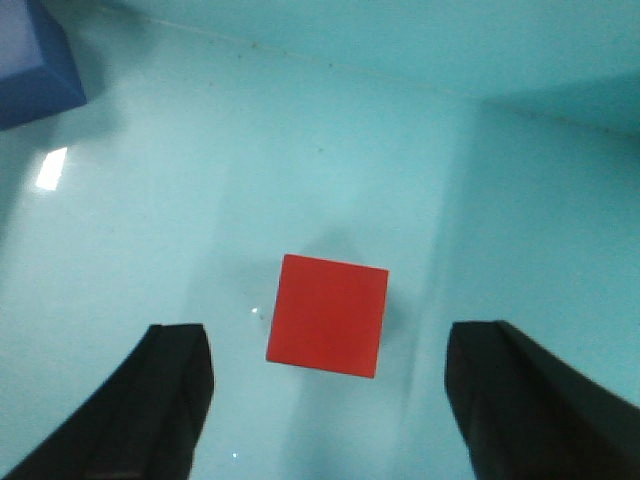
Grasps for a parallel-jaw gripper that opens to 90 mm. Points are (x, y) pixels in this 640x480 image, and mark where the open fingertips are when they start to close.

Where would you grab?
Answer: [[247, 300], [399, 323]]

